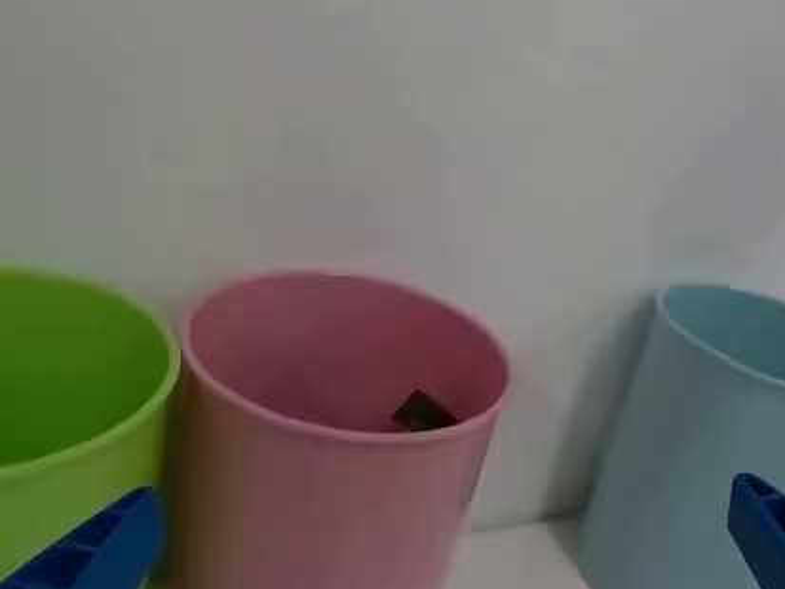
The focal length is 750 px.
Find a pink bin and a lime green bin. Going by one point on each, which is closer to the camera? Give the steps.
Pink bin: pixel (312, 565), depth ≈ 33.3 cm
Lime green bin: pixel (84, 396), depth ≈ 38.2 cm
Comparison: 33.3 < 38.2
Closer: pink bin
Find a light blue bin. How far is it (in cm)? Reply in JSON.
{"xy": [708, 388], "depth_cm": 46.5}
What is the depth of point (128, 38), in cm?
34.8
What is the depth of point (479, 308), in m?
0.499
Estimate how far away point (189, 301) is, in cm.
41.9
